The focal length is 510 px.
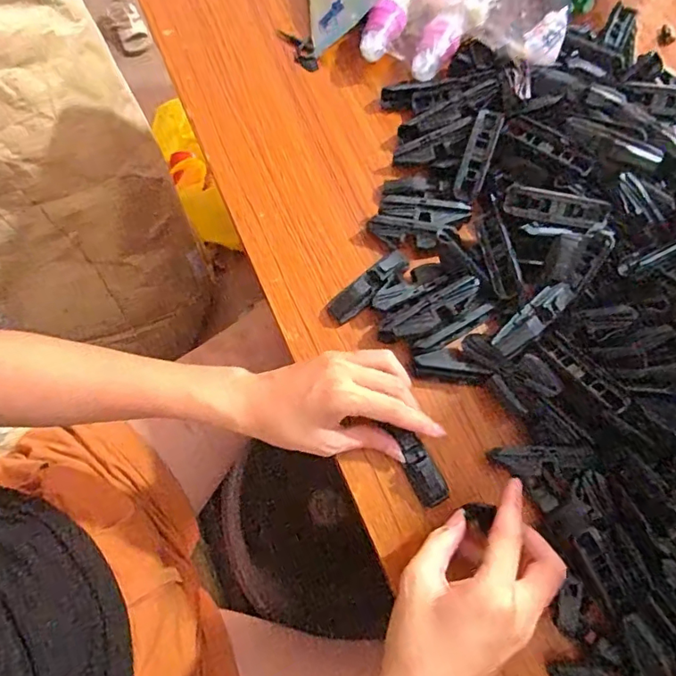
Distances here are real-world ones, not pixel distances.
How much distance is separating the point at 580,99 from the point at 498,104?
6.3 centimetres

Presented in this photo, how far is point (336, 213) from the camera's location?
42.4cm

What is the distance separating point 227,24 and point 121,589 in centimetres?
50.7

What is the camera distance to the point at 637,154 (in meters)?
0.377

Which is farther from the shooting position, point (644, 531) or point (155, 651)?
point (155, 651)

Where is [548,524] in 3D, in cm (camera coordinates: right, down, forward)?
(14.4, 12.8, 35.0)

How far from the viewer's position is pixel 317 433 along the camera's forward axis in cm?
33.8

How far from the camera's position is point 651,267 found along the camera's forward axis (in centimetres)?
35.7

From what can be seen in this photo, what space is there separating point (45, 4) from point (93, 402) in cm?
48.1

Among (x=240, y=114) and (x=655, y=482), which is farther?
(x=240, y=114)

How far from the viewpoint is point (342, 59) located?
45.3cm

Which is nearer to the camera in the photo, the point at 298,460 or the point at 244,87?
the point at 244,87

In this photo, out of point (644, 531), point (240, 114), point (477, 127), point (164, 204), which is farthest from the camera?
point (164, 204)

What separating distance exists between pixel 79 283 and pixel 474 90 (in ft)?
2.160

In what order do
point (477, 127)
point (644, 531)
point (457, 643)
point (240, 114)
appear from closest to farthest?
point (457, 643) → point (644, 531) → point (477, 127) → point (240, 114)

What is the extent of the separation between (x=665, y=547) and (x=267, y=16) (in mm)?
528

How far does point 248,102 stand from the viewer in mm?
451

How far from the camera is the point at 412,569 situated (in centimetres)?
29.6

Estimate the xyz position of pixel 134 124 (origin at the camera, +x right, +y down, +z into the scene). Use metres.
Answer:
(-0.274, -0.287, 0.690)

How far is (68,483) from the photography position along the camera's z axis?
18.69 inches

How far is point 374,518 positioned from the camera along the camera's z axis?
0.358 metres

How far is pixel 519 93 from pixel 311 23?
0.199 m

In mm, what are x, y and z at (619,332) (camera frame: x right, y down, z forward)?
(194, -4, 354)
